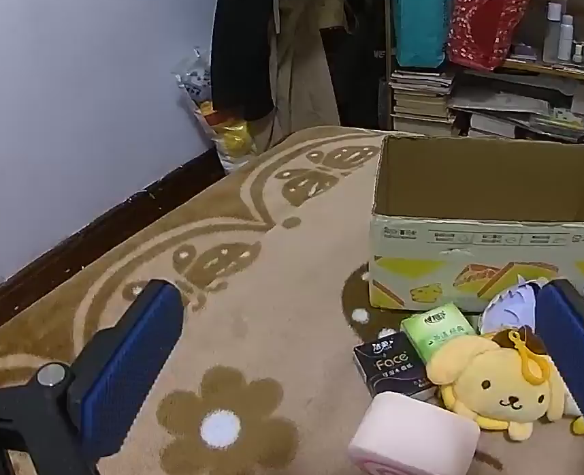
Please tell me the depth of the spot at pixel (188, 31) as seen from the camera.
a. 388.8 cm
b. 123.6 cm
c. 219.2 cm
b
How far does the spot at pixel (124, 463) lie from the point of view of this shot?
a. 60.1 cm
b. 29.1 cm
b
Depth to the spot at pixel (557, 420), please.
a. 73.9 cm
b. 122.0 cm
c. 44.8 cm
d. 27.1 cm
d
